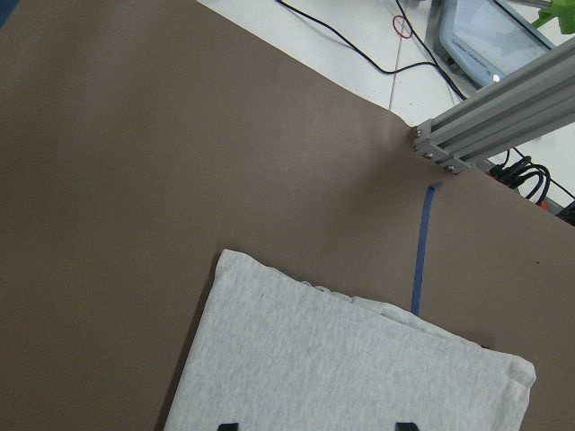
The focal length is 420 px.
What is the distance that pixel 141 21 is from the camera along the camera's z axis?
33.7 centimetres

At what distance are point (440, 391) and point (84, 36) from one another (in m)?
0.423

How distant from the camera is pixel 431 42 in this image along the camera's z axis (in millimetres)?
695

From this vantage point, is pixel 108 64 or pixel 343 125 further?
pixel 343 125

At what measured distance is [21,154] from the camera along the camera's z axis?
27.3cm

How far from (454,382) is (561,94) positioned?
0.269 meters

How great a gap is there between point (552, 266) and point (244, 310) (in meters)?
0.416

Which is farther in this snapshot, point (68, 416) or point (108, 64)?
point (108, 64)

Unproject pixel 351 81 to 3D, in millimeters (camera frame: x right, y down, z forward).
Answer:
(89, -191, 583)

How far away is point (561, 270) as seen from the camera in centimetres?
52.6

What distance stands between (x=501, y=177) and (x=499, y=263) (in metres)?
0.195

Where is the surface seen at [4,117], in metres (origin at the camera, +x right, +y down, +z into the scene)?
(-0.187, -0.066, 0.273)

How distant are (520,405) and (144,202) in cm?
41.9

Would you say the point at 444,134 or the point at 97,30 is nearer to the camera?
the point at 97,30

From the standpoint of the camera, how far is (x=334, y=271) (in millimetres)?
366

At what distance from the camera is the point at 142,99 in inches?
12.65

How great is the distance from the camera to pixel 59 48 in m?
0.301

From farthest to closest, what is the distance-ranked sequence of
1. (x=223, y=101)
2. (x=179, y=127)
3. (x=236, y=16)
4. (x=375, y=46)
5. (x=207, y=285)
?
(x=375, y=46)
(x=236, y=16)
(x=223, y=101)
(x=179, y=127)
(x=207, y=285)

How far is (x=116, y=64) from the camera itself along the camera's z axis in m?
0.319

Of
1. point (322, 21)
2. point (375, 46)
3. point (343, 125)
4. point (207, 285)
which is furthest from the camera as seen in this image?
point (375, 46)

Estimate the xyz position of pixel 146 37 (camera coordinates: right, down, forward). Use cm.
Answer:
(-11.4, -14.6, 33.6)

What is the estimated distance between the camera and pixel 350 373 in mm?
346

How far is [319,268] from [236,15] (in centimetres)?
34.4
